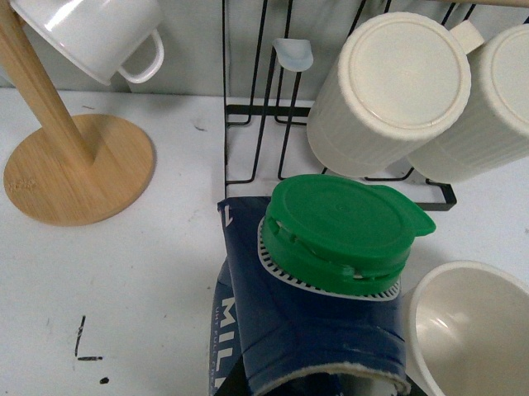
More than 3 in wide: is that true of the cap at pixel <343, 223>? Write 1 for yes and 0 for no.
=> 0
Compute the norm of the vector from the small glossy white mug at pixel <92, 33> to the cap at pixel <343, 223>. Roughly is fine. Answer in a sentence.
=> In the real scene, the small glossy white mug at pixel <92, 33> and the cap at pixel <343, 223> are separated by 8 in, point to point.
